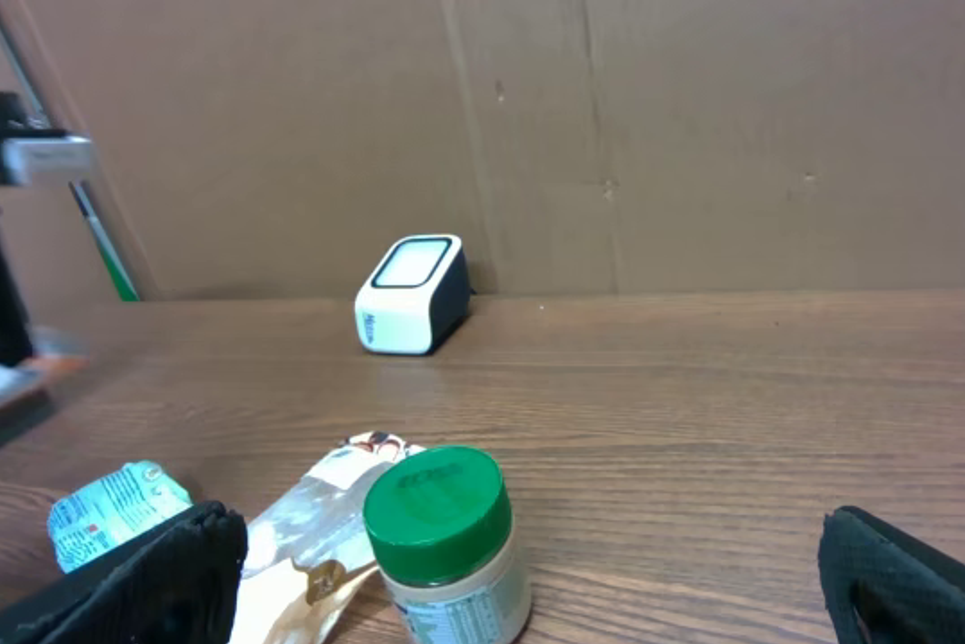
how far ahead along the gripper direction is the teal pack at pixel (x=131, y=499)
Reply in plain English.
The approach-axis offset between the TCP and the teal pack at pixel (x=131, y=499) is 222 millimeters.

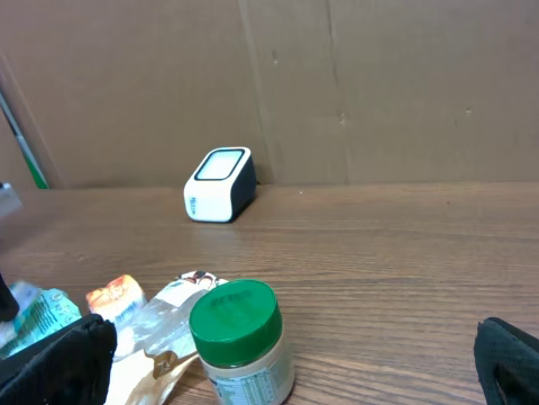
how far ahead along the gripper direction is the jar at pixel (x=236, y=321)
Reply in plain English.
The approach-axis offset between the TCP and the jar at pixel (x=236, y=321) is 125 millimeters.

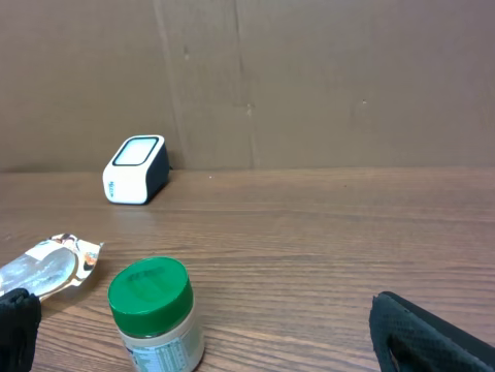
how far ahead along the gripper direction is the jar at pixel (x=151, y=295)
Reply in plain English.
The approach-axis offset between the TCP and the jar at pixel (x=151, y=295) is 125 millimeters.

